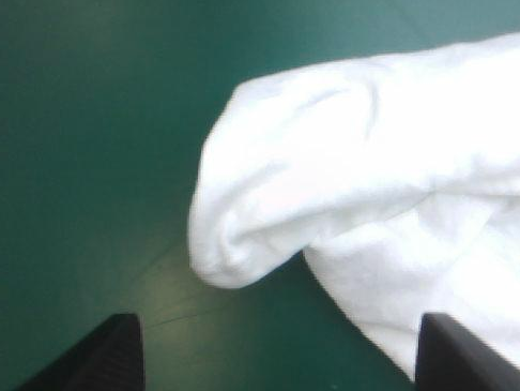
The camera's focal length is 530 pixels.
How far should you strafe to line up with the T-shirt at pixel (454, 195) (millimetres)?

60 to the right

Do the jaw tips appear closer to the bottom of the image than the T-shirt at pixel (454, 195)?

yes

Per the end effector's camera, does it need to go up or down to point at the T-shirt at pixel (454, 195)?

up

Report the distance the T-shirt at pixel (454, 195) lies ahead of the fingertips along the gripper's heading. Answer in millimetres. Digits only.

71

